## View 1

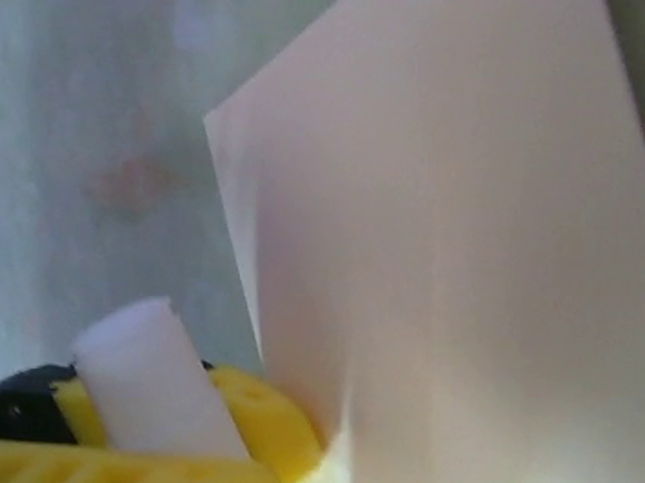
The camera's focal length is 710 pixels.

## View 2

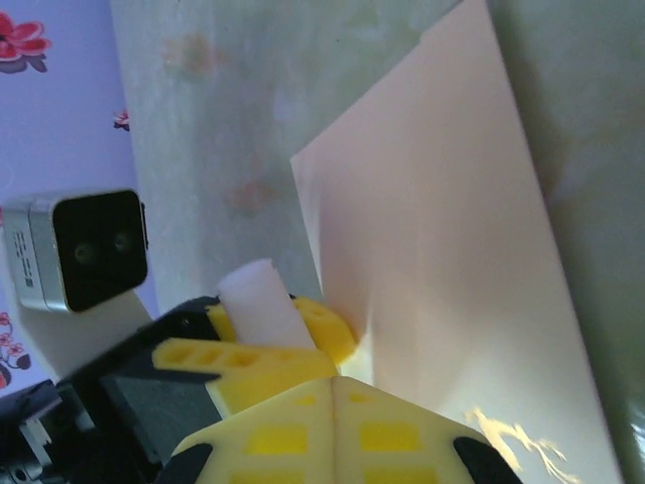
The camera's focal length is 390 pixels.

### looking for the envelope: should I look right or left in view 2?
Right.

